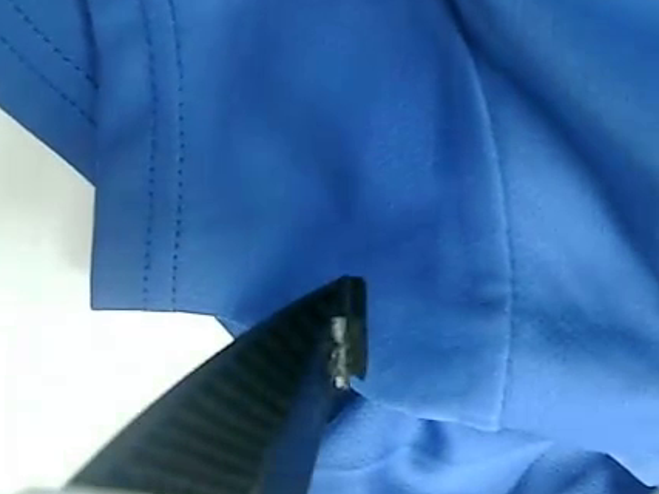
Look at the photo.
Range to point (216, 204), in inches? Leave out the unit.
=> 6
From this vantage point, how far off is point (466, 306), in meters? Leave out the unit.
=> 0.14
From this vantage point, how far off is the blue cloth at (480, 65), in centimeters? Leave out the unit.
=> 13
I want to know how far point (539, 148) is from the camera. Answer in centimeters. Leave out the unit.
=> 13
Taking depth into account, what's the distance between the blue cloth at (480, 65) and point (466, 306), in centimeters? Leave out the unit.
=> 5
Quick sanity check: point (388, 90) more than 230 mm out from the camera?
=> No.
